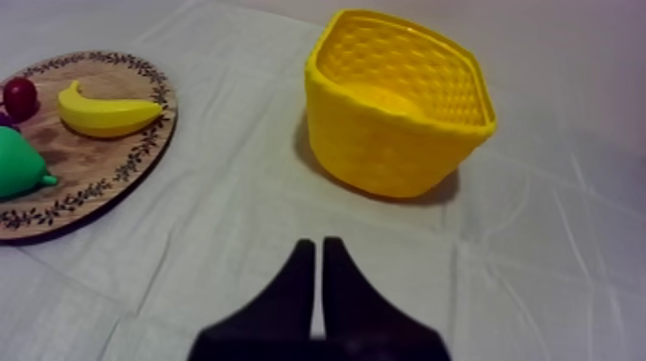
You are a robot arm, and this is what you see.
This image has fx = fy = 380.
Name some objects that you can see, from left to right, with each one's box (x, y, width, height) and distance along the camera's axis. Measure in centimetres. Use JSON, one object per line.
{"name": "round wooden board", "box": [0, 51, 177, 191], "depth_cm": 29.1}
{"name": "green toy pear", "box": [0, 127, 58, 72], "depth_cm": 24.6}
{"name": "red toy cherry", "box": [3, 78, 34, 44], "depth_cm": 30.2}
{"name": "yellow toy banana", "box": [58, 81, 104, 57], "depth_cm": 30.6}
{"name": "yellow basket", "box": [306, 10, 189, 188], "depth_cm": 46.9}

